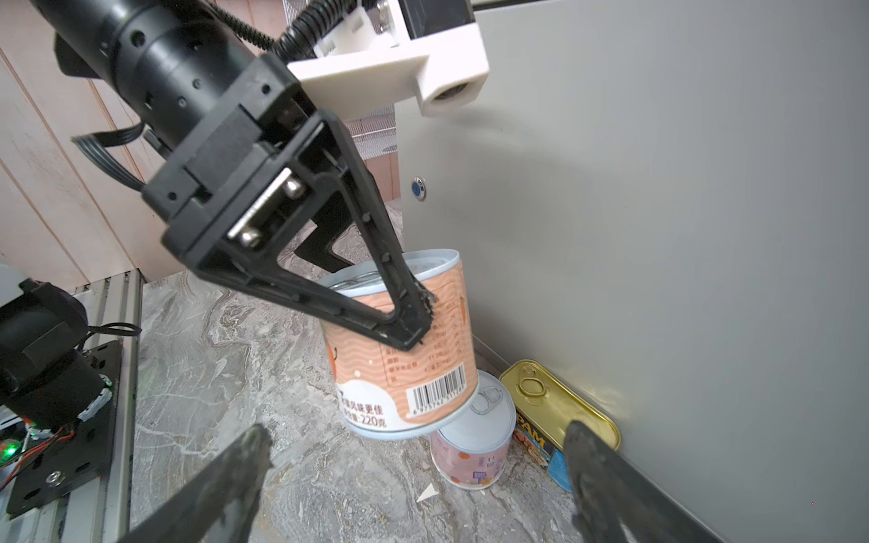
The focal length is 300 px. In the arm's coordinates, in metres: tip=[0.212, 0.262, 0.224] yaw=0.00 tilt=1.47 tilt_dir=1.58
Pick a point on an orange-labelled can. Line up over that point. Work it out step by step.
Orange-labelled can: pixel (427, 369)
Where the gripper would land: below the image
Offset right in the image ≈ 0.007 m
Offset up in the image ≈ 0.033 m
Image right, in the arm's axes = (cos(yaw), sin(yaw)) = (cos(0.00), sin(0.00)) = (1.000, 0.000)
Image up, in the arm's axes = (-sin(yaw), cos(yaw)) = (0.000, 1.000)
Move = offset right × image right + offset up × image up = 0.007 × (1.000, 0.000) + 0.033 × (0.000, 1.000) = (0.007, 0.033) m
New position = tip + move = (0.212, 0.262) + (0.007, 0.033) = (0.219, 0.295) m
Distance to move = √(0.007² + 0.033²) = 0.034 m
Lined up before the move (within 0.02 m)? 0.034 ≥ 0.02, so no
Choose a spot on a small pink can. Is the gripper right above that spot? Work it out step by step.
Small pink can: pixel (474, 437)
Where the gripper would land: below the image
Offset right in the image ≈ 0.044 m
Offset up in the image ≈ 0.086 m
Image right, in the arm's axes = (cos(yaw), sin(yaw)) = (cos(0.00), sin(0.00)) = (1.000, 0.000)
Image up, in the arm's axes = (-sin(yaw), cos(yaw)) = (0.000, 1.000)
Move = offset right × image right + offset up × image up = 0.044 × (1.000, 0.000) + 0.086 × (0.000, 1.000) = (0.044, 0.086) m
New position = tip + move = (0.212, 0.262) + (0.044, 0.086) = (0.256, 0.348) m
Distance to move = √(0.044² + 0.086²) = 0.097 m
Lined up (within 0.02 m)? 0.097 ≥ 0.02, so no
